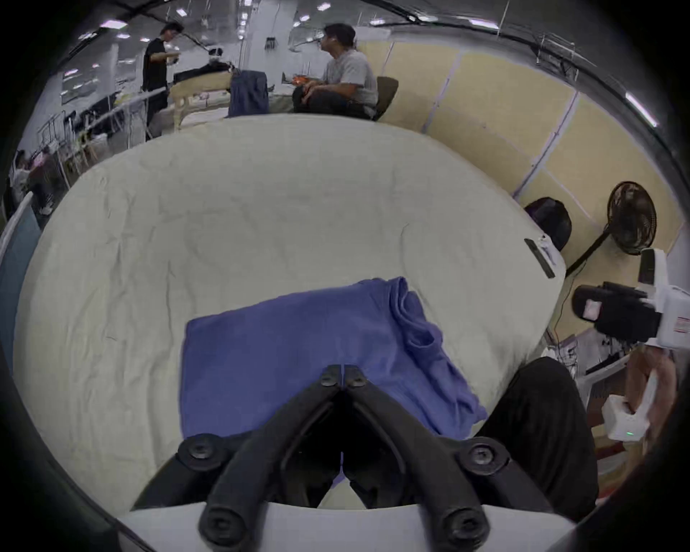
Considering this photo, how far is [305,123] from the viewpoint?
0.647 meters

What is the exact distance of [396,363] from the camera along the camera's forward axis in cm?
15.8

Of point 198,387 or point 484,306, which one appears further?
point 484,306

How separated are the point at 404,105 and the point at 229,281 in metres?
2.253

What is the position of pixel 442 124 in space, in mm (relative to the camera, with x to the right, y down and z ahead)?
(804, -1257, 1256)

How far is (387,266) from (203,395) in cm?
26.4

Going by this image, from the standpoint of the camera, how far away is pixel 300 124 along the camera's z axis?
2.051ft

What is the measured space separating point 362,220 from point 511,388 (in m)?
0.372

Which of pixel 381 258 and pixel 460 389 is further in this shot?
pixel 381 258

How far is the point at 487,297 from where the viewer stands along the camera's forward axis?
305mm

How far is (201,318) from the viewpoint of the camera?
149mm

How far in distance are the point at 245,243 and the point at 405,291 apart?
0.711 ft

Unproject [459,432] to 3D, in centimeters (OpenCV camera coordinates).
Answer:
(9.7, 13.2, 12.3)

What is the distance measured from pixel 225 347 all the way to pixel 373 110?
1626 millimetres

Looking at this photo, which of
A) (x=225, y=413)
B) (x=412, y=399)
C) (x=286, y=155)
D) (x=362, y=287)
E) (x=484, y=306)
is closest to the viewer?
(x=225, y=413)

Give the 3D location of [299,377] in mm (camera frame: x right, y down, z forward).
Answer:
(-33, 71, 132)

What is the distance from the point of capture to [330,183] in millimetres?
389

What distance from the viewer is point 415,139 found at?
87.0 centimetres

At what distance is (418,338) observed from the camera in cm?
17.9

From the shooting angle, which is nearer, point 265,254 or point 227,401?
point 227,401

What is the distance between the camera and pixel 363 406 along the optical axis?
0.223 feet

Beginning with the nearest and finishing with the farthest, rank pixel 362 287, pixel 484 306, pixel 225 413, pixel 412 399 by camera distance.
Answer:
pixel 225 413, pixel 412 399, pixel 362 287, pixel 484 306

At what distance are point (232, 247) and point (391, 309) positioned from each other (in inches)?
8.63
